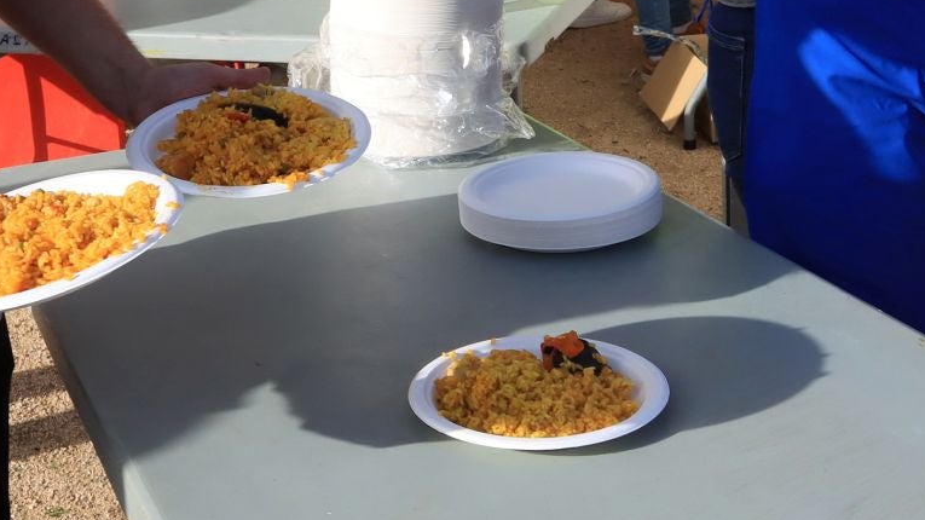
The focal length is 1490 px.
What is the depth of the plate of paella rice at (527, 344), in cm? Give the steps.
Endpoints: (407, 390), (670, 390)
Real size ≈ 23.7 cm
Apparent size = 670 - 407 = 263 px
Distance from the camera = focal length × real size / apparent size = 1490 × 23.7 / 263 = 134.3 cm
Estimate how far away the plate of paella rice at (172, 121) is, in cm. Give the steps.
Endpoints: (130, 163), (370, 122)
Real size ≈ 26.7 cm
Apparent size = √((370 - 130)² + (163 - 122)²) = 243 px
Distance from the camera = focal length × real size / apparent size = 1490 × 26.7 / 243 = 163.7 cm
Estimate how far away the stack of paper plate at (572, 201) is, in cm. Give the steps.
Endpoints: (456, 201), (663, 201)
Real size ≈ 24.3 cm
Apparent size = 663 - 456 = 207 px
Distance from the camera = focal length × real size / apparent size = 1490 × 24.3 / 207 = 174.9 cm
